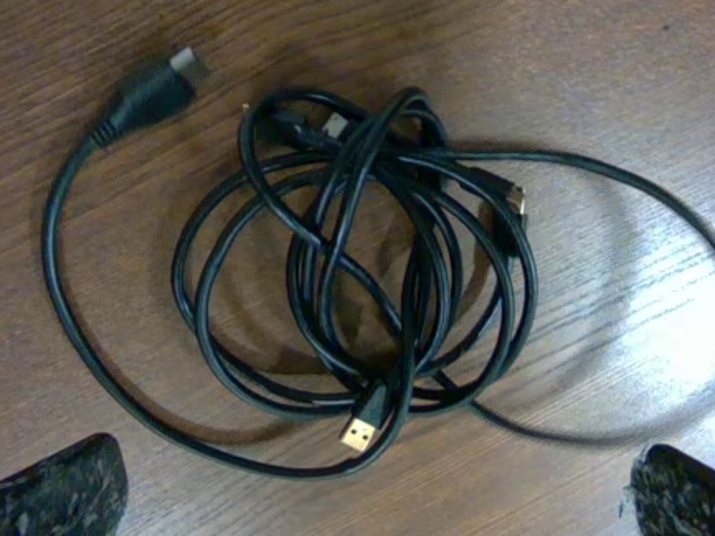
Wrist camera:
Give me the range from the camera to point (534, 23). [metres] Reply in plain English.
The camera sees point (534, 23) at a depth of 0.234 metres.
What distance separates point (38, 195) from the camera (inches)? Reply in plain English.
Relative to the camera, point (38, 195) sits at a depth of 8.9 inches.
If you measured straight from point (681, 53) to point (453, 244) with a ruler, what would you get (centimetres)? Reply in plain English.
The Euclidean distance from point (681, 53) to point (453, 244) measures 14.2 centimetres.
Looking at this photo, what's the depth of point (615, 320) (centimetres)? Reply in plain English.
Point (615, 320) appears at a camera distance of 27.0 centimetres.
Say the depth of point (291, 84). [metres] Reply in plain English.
In camera coordinates, point (291, 84) has a depth of 0.228 metres.
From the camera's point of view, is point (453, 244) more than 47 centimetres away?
No
